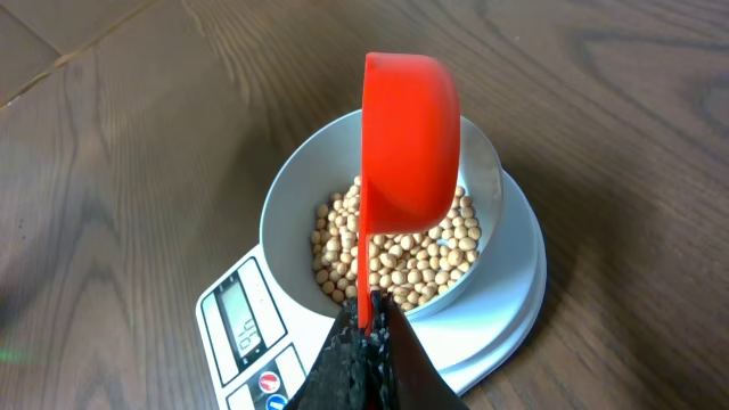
Ignoring sideways offset, the bowl near column 320, row 170 is ahead of the fingertips along the tool axis by 134 mm.
Straight-line range from the fingertips to the scale near column 262, row 331: 159 mm.
Measured sideways from the fingers, the position of the bowl near column 320, row 170 is 25 mm to the left.
